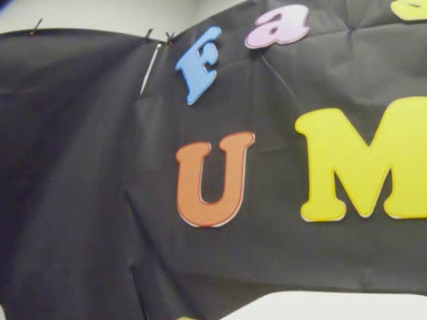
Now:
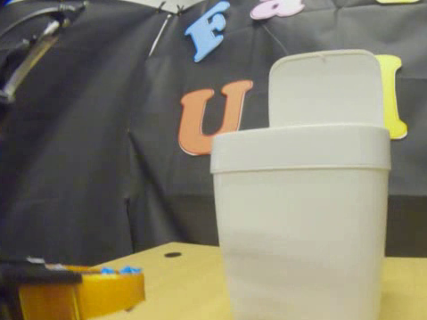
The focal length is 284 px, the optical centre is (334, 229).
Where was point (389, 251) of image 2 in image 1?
out of view
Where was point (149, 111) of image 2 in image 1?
[144, 167]
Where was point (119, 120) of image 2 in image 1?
[112, 177]
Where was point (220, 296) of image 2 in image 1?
out of view
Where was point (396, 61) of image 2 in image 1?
out of view
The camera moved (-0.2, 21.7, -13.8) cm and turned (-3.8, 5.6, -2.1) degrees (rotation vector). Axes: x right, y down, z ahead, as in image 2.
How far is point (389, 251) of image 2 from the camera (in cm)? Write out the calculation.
Match in image 1: out of view, so can't triangulate
Depth by eye ≈ 77.8 cm
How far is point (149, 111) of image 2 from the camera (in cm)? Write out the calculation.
Match in image 1: (144, 167)
Lens distortion: too large to triangulate
Depth by eye ≈ 91.4 cm
